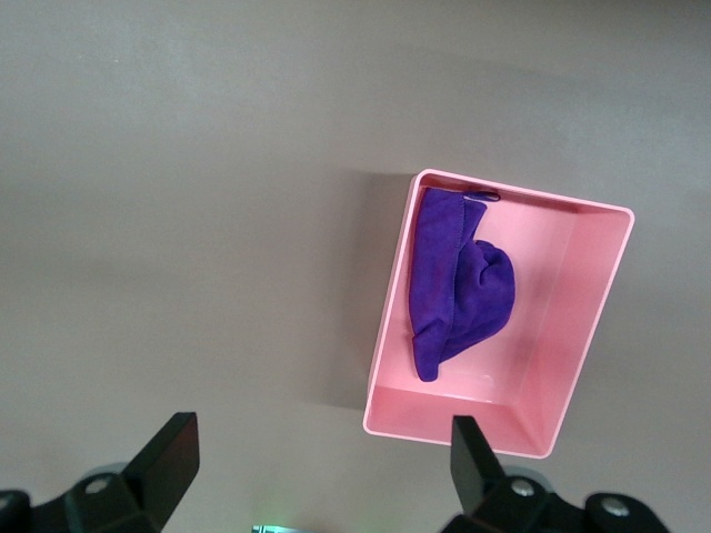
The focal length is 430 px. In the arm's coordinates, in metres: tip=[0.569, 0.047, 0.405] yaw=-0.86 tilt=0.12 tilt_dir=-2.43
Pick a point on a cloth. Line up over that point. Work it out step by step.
Cloth: at (461, 283)
Going straight down, the gripper lands at: (346, 240)
Offset right in the image ≈ 0.144 m
Offset up in the image ≈ -0.050 m
Image right, in the arm's axes = (cos(yaw), sin(yaw)) = (cos(-0.86), sin(-0.86)) = (0.652, -0.758)
Image up, in the arm's axes = (-sin(yaw), cos(yaw)) = (0.758, 0.652)
Move = offset right × image right + offset up × image up = 0.144 × (0.652, -0.758) + (-0.050) × (0.758, 0.652) = (0.056, -0.142) m
New position = tip + move = (0.569, 0.047) + (0.056, -0.142) = (0.625, -0.095) m
Length of the move = √(0.056² + (-0.142)²) = 0.153 m
Already lined up (within 0.02 m)? 0.153 ≥ 0.02, so no
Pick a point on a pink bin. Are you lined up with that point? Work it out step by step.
Pink bin: at (578, 333)
Going straight down, the gripper lands at: (346, 240)
Offset right in the image ≈ 0.276 m
Offset up in the image ≈ -0.103 m
Image right, in the arm's axes = (cos(yaw), sin(yaw)) = (cos(-0.86), sin(-0.86)) = (0.652, -0.758)
Image up, in the arm's axes = (-sin(yaw), cos(yaw)) = (0.758, 0.652)
Move = offset right × image right + offset up × image up = 0.276 × (0.652, -0.758) + (-0.103) × (0.758, 0.652) = (0.102, -0.276) m
New position = tip + move = (0.569, 0.047) + (0.102, -0.276) = (0.671, -0.229) m
Length of the move = √(0.102² + (-0.276)²) = 0.294 m
Lined up (within 0.02 m)? 0.294 ≥ 0.02, so no
